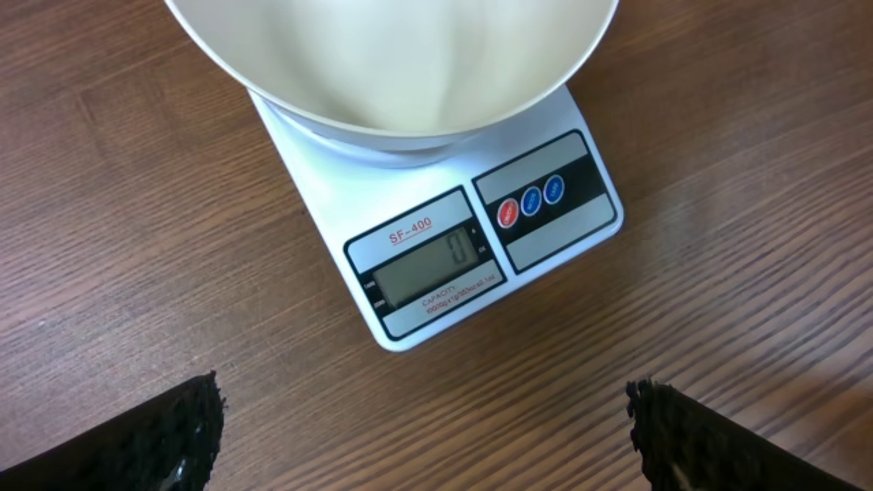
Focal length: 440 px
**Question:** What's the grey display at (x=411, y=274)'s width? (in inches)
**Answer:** That'd be about 0.8 in.

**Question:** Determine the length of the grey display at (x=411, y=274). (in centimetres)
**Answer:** I'd guess 5.1 cm.

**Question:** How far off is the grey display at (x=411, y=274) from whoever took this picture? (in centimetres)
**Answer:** 22.2 cm or so.

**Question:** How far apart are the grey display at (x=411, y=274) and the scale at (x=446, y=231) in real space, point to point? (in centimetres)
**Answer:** Roughly 2.8 cm in a straight line.

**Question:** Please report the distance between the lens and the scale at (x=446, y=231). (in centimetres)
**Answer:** Close to 22.5 cm.

